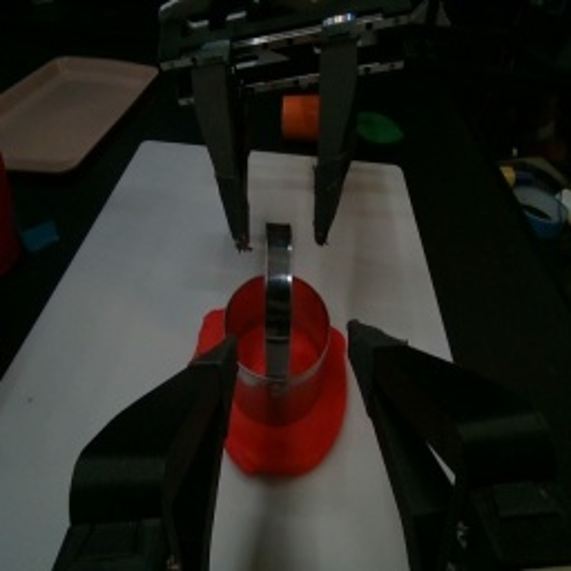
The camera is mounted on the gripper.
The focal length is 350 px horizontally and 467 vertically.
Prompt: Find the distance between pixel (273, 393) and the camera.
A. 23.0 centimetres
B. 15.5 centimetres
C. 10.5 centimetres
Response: B

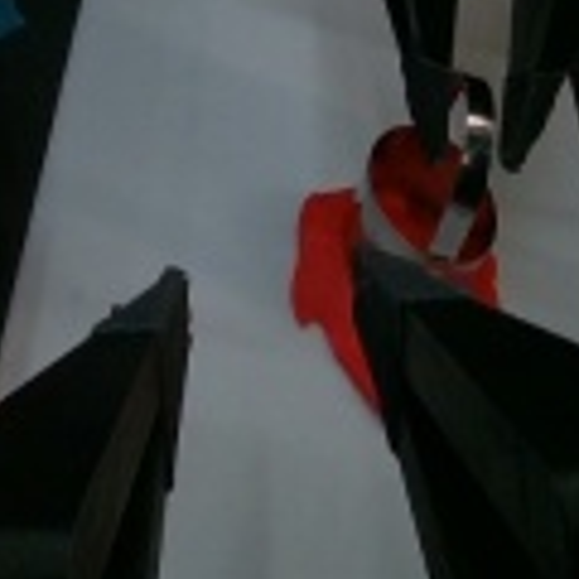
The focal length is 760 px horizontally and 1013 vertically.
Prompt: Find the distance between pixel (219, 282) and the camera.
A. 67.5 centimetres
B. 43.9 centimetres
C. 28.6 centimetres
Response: C

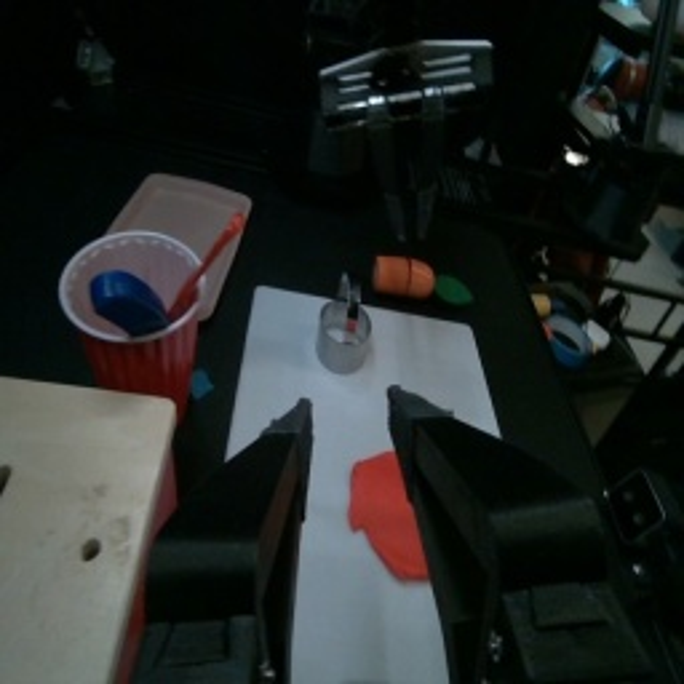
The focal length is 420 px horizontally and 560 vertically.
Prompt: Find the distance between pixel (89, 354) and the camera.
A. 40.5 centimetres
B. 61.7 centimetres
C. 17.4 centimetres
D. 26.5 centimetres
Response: D

